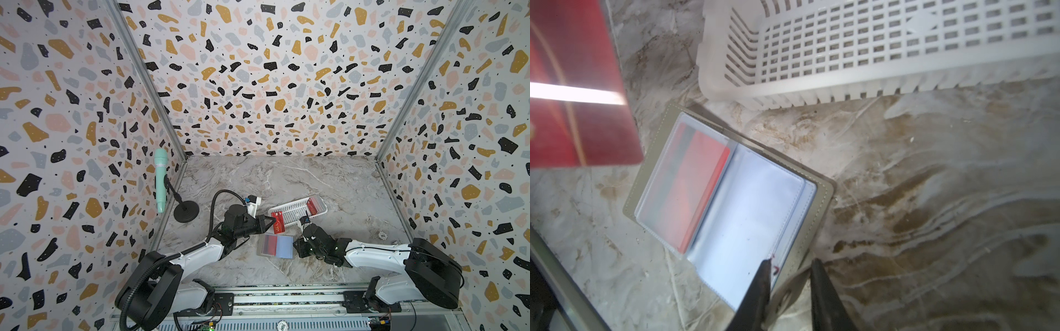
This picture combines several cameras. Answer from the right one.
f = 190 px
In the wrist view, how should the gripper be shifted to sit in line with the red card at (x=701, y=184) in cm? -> 7.3 centimetres to the left, 0.8 centimetres up
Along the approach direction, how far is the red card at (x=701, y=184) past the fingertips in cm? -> 6.4 centimetres
